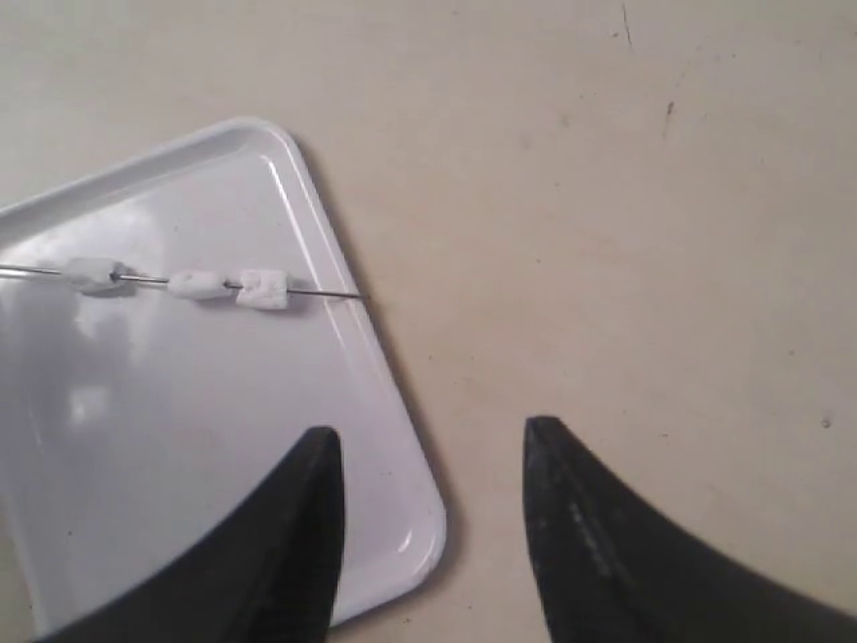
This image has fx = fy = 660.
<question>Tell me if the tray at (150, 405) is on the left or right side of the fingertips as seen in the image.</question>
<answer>left</answer>
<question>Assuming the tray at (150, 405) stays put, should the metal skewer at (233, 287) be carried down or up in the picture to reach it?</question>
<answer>down</answer>
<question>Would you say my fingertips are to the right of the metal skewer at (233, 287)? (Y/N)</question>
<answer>Y</answer>
